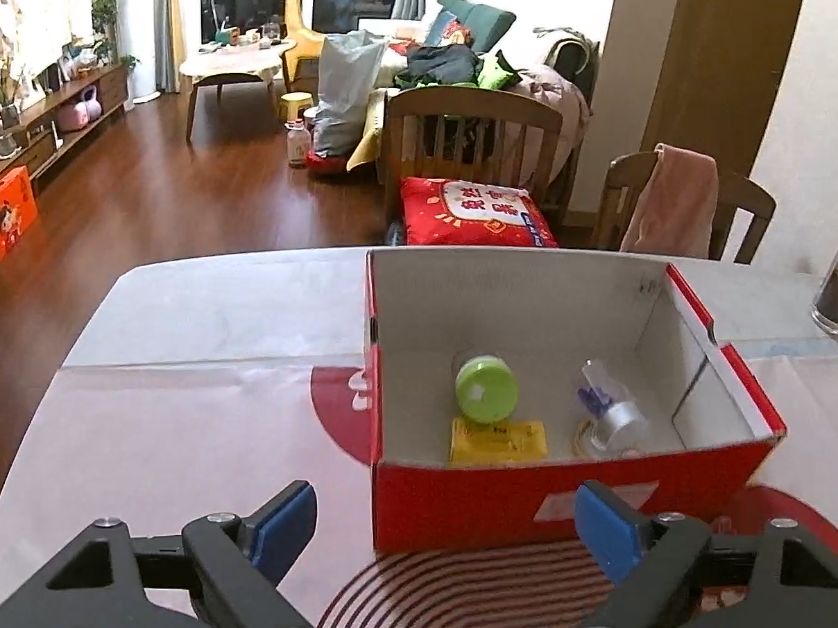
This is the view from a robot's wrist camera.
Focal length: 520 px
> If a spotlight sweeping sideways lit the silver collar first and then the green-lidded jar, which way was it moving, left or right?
left
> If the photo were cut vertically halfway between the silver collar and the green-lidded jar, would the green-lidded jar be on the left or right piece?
left
